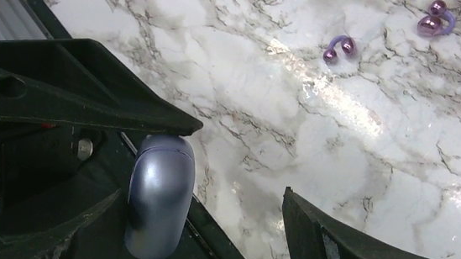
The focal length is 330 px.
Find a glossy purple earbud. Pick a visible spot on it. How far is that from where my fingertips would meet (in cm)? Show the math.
Where the fingertips would meet: pixel (204, 200), depth ≈ 14.9 cm
Glossy purple earbud: pixel (431, 24), depth ≈ 26.8 cm
Ahead = object depth − fingertip depth = 26.8 − 14.9 = 11.9 cm
Right of the fingertips ≈ 18.2 cm
Down from the fingertips ≈ -12.8 cm
Distance = √(ahead² + right² + down²) = √(11.9² + 18.2² + (-12.8)²) = 25.2 cm
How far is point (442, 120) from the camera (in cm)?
27.0
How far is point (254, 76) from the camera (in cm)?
34.8
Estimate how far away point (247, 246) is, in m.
0.332
